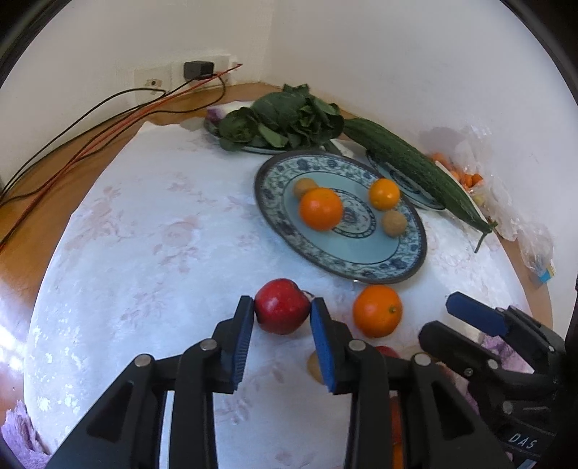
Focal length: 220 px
Reading the picture as a north-up map, is the red apple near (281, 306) further north than the long green gourd?
no

Going by the picture, should the long green gourd be shifted right or left to make it less off-centre?
left

From the camera's view, which side of the long green gourd should you push, right or left, to slide it away from the red apple?
left

To make 'the long green gourd is ___ the camera than the red apple' true, which would you put in the blank, closer to or farther from?
farther from

If the long green gourd were perfectly sharp in this shot, would any blur on the red apple come from it being in front of the focus or behind the focus?
in front of the focus

